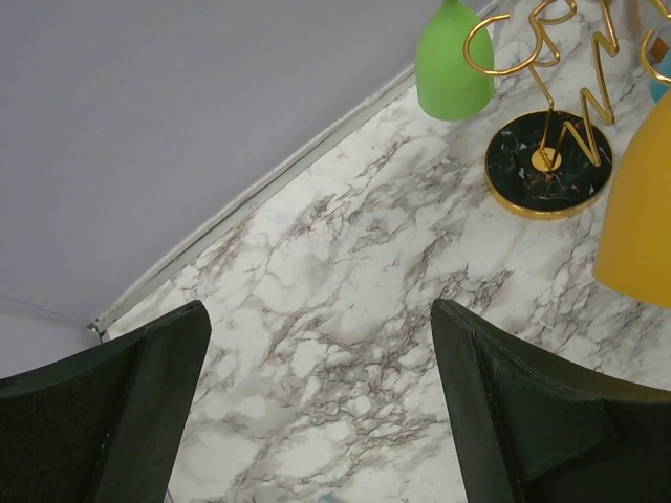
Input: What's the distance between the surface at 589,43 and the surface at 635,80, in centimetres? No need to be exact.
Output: 9 centimetres
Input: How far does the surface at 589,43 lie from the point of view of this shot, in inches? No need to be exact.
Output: 23 inches
